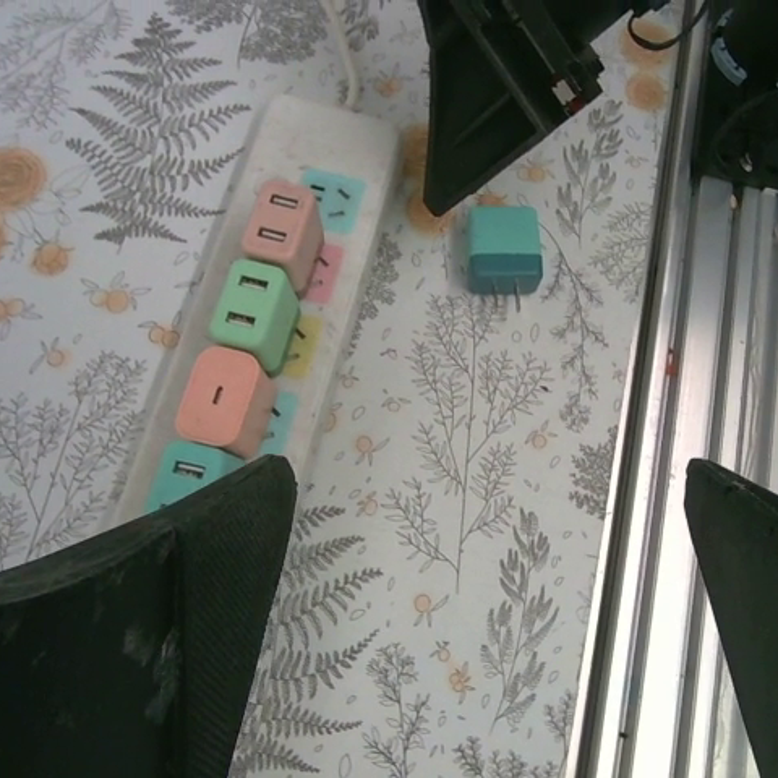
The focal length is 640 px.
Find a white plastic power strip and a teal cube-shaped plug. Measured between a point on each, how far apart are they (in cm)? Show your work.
White plastic power strip: pixel (305, 138), depth ≈ 35.2 cm
Teal cube-shaped plug: pixel (258, 307), depth ≈ 27.8 cm
Offset across the image ≈ 10.4 cm
Depth offset = 35.2 - 27.8 = 7.4 cm
Total distance = √(offset across the image² + depth offset²) = √(10.4² + 7.4²) = 12.8 cm
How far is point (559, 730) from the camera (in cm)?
32.1
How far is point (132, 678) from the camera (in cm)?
8.3
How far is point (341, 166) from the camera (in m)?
0.35
